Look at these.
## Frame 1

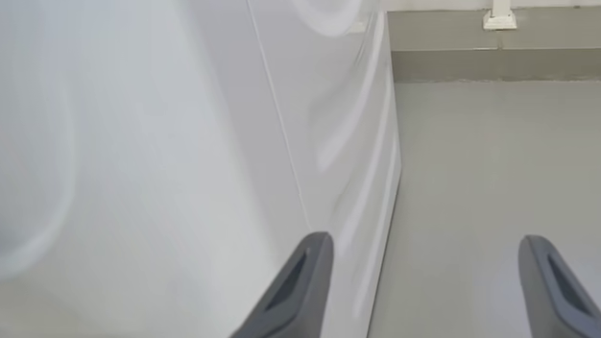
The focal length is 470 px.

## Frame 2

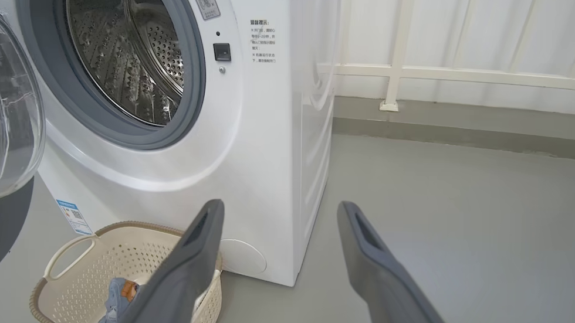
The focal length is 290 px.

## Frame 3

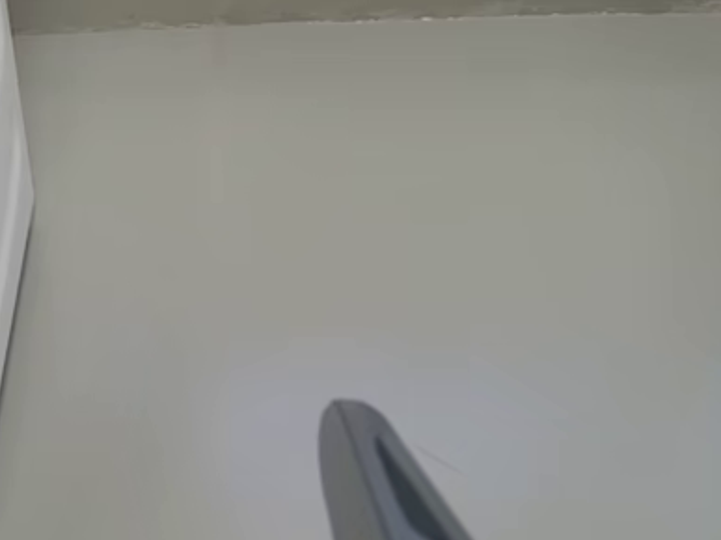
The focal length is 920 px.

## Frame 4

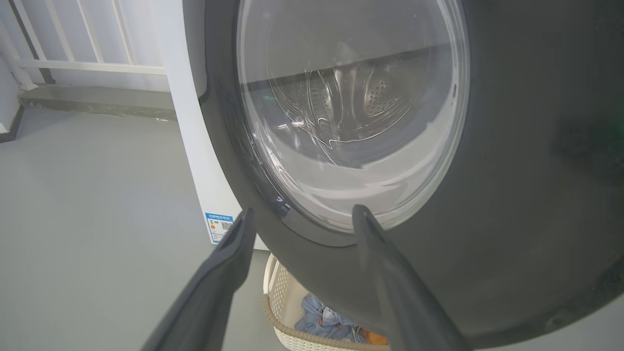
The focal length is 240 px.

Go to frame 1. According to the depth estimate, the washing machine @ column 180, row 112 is 237 mm from the camera.
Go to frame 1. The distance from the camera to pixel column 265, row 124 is 269 mm.
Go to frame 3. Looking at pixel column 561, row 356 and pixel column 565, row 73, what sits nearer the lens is pixel column 561, row 356.
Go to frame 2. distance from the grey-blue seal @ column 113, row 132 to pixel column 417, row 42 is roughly 1053 mm
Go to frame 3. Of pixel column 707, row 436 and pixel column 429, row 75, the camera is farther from pixel column 429, row 75.
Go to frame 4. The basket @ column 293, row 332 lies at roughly 362 mm from the camera.
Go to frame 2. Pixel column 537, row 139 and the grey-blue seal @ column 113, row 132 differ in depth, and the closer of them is the grey-blue seal @ column 113, row 132.
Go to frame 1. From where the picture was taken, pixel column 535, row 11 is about 1022 mm away.
